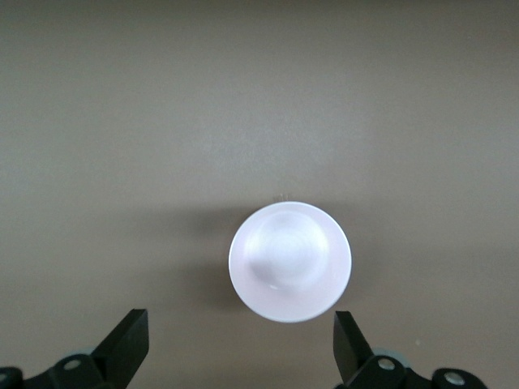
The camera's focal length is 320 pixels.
does the gripper need to shift left to line up with the pink bowl at <290, 260>

No

Suppose you drive the end effector forward by 23 cm. Would you still come up short of the pink bowl at <290, 260>?

No

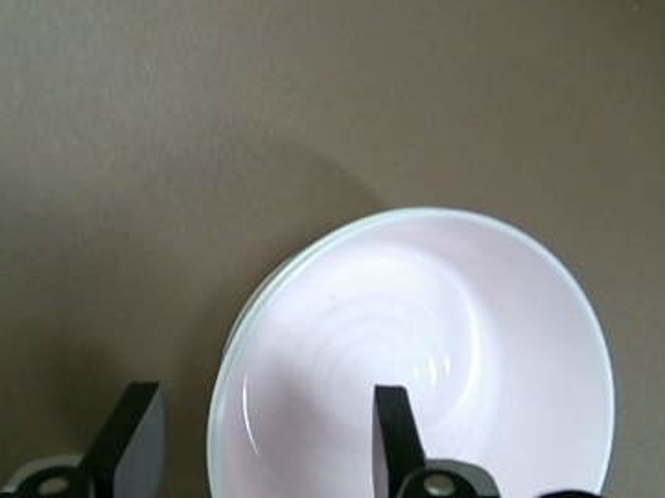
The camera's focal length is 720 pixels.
does the gripper need to shift left to line up with the pink bowl at <454, 347>

No

Suppose you drive the end effector forward by 10 cm. Would you still come up short of the pink bowl at <454, 347>?

No

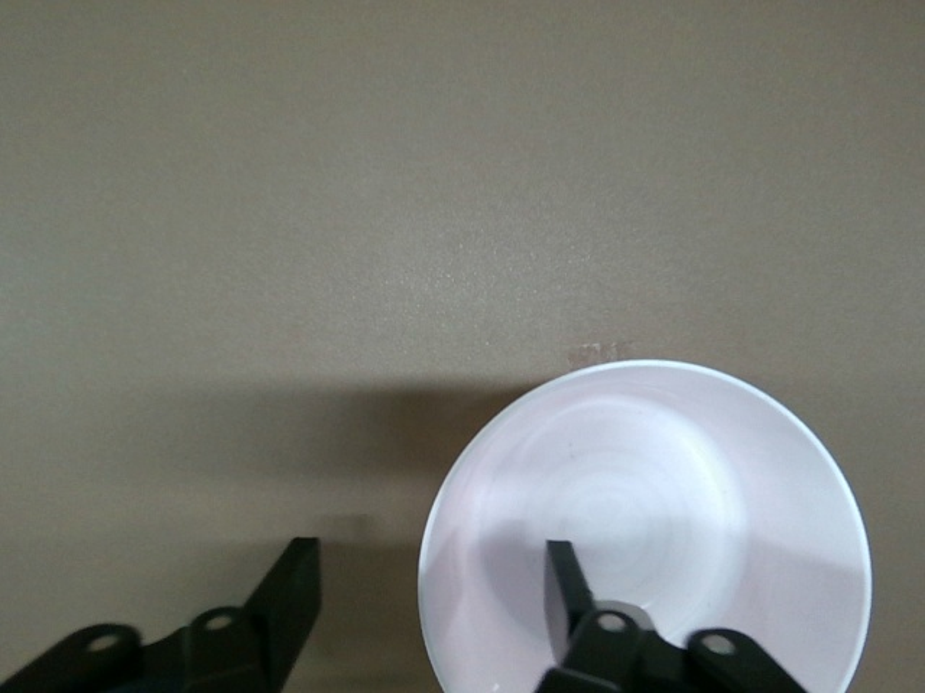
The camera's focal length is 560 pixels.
does the gripper need to shift left to line up with the pink bowl at <651, 506>

No

Suppose you drive the end effector forward by 4 cm. Would you still come up short of the pink bowl at <651, 506>?

No

